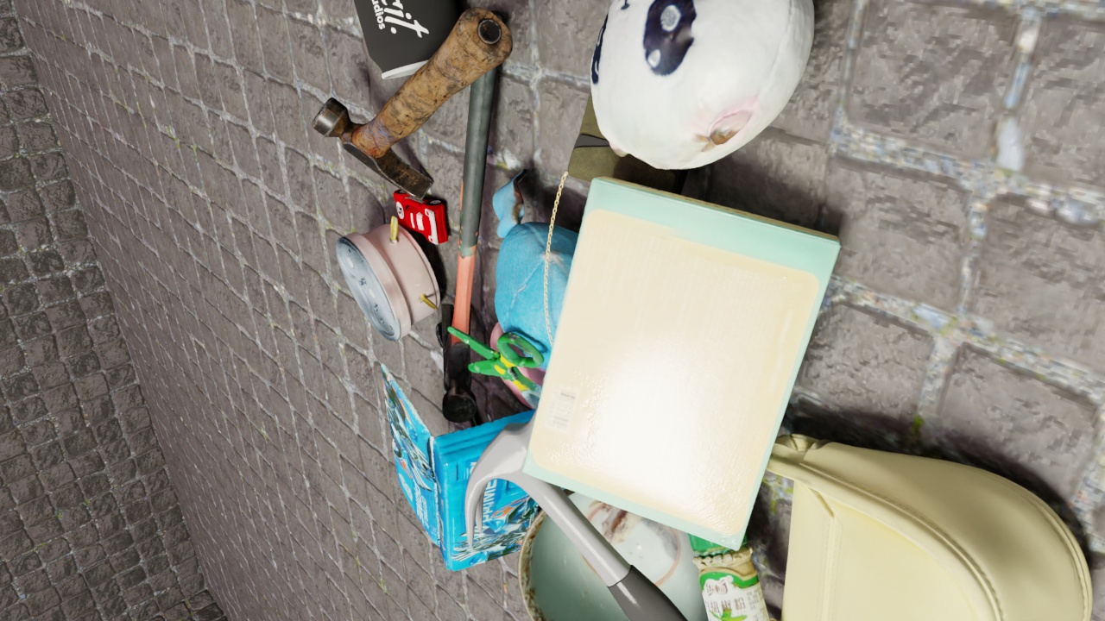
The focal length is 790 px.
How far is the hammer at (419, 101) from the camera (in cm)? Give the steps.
Edge pixels: (485, 8), (384, 179)
Physical span parallel to the image plane ≈ 15.0 cm
Span in pixels = √((485 − 384)² + (179 − 8)²) = 199 px
Distance from the camera = focal length × physical span ÷ span in pixels = 790 × 15.0 ÷ 199 = 59.5 cm
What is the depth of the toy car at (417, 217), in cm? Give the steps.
Edge pixels: (396, 217), (447, 217)
Physical span parallel to the image plane ≈ 4.9 cm
Span in pixels = 447 − 396 = 51 px
Distance from the camera = focal length × physical span ÷ span in pixels = 790 × 4.9 ÷ 51 = 75.9 cm
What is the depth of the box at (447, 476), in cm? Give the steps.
Edge pixels: (382, 365), (516, 551)
Physical span parallel to the image plane ≈ 20.7 cm
Span in pixels = √((516 − 382)² + (551 − 365)²) = 229 px
Distance from the camera = focal length × physical span ÷ span in pixels = 790 × 20.7 ÷ 229 = 71.4 cm
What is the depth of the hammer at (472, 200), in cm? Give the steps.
Edge pixels: (477, 80), (456, 423)
Physical span parallel to the image plane ≈ 29.0 cm
Span in pixels = √((477 − 456)² + (423 − 80)²) = 344 px
Distance from the camera = focal length × physical span ÷ span in pixels = 790 × 29.0 ÷ 344 = 66.6 cm
